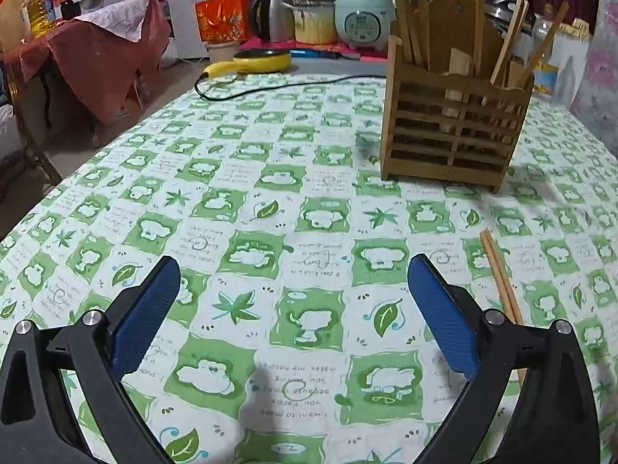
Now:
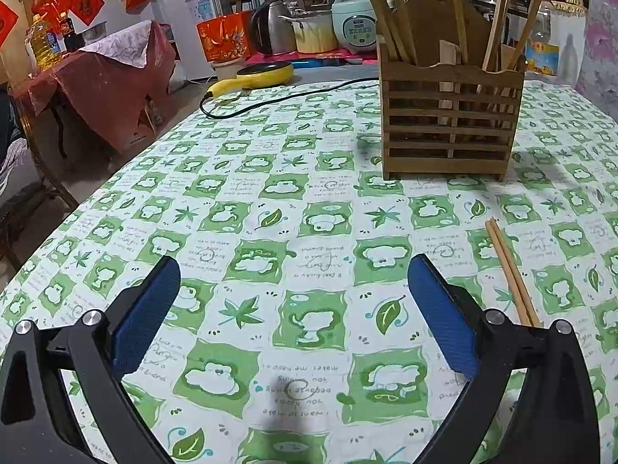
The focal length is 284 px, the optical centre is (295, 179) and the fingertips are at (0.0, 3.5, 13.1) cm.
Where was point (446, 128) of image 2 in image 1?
[449, 136]
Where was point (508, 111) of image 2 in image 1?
[510, 126]
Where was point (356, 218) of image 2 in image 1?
[354, 217]
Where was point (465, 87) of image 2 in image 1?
[472, 98]
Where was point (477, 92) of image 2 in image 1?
[482, 105]
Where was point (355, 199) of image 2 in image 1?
[353, 197]
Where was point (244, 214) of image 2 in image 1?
[239, 202]
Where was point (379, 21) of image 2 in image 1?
[398, 22]
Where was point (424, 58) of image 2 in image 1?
[436, 65]
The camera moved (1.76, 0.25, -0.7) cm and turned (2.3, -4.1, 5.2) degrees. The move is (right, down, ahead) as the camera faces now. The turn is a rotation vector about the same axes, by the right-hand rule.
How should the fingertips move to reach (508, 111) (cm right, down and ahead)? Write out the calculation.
Same point in image 1: (510, 126)
Lens distortion: too large to triangulate
Depth by eye ≈ 21.1 cm
Right of the camera ≈ 20.6 cm
Down from the camera ≈ -6.6 cm
From the fingertips = (right, down, depth) − fingertips = (20.6, -6.6, 21.1) − (0.0, 3.5, 13.1) = (20.6, -10.1, 8.0) cm
Is that point where the fingertips would close? no
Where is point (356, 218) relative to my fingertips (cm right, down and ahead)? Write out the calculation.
Same point in image 1: (354, 217)
Lens distortion: small
Without the rotation = (354, 217) rotated by (-2.3, 4.1, -5.2) degrees = (380, 223)
Shift in x = 380 − 356 = 24 px
Pixels from centre = 380 − 295 = 85 px
Depth = (focal length × move right − pixels from centre × move ahead) / shift = (284 × 1.76 − 85 × (-0.7)) / 24 = (499.84 − (-59.5)) / 24 = 559.34 / 24 = 23.3 cm
Right of the camera ≈ 5.2 cm
Down from the camera ≈ 3.3 cm
From the fingertips = (right, down, depth) − fingertips = (5.2, 3.3, 23.3) − (0.0, 3.5, 13.1) = (5.2, -0.2, 10.2) cm
Is that point where the fingertips would close? no
